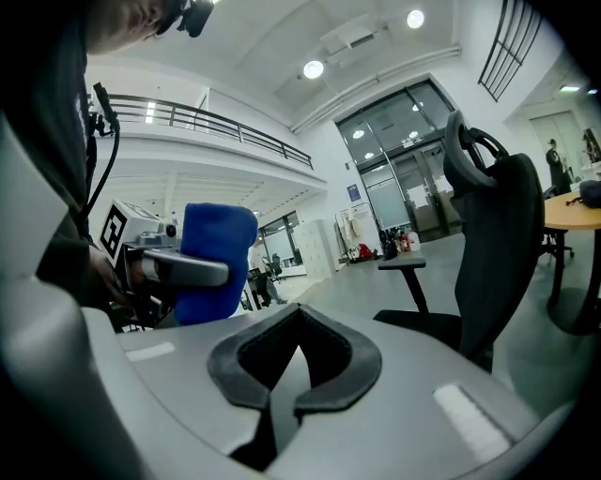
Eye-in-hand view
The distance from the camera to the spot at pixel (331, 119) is 3.701 meters.
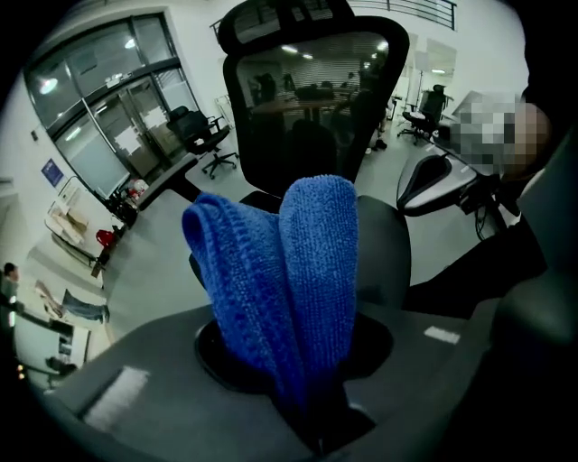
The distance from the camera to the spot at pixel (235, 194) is 1.527 meters.
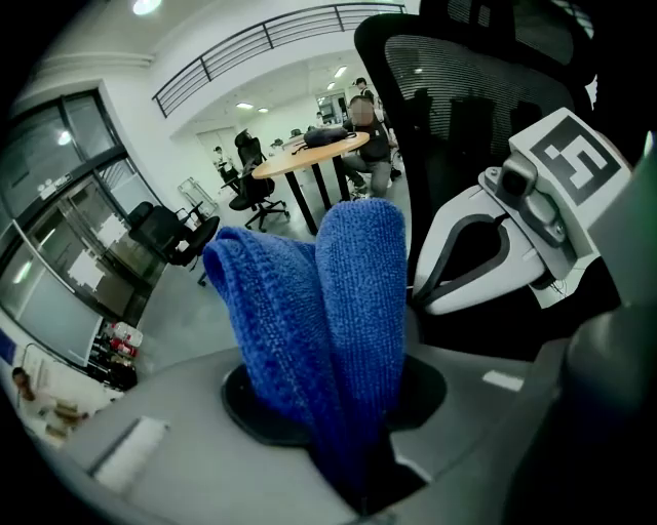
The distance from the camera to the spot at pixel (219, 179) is 4.054 meters.
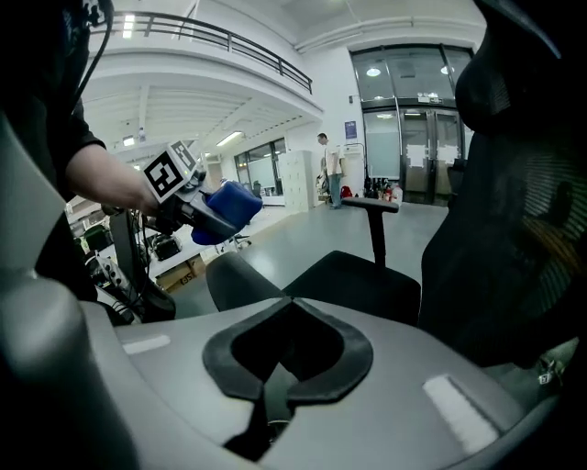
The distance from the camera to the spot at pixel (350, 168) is 3.199 meters.
